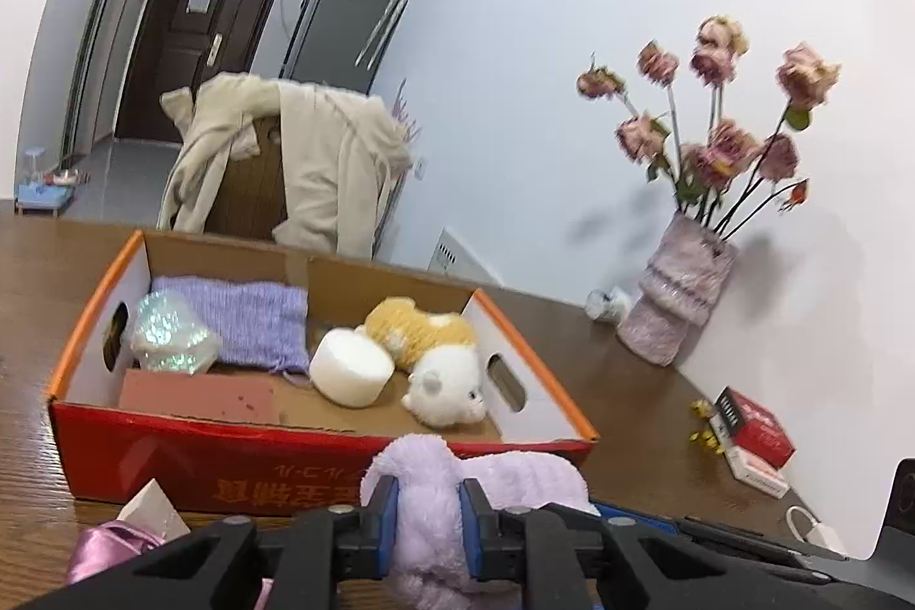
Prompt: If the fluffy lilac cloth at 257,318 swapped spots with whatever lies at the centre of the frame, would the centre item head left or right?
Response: left

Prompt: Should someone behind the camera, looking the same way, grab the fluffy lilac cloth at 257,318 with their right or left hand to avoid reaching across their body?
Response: left

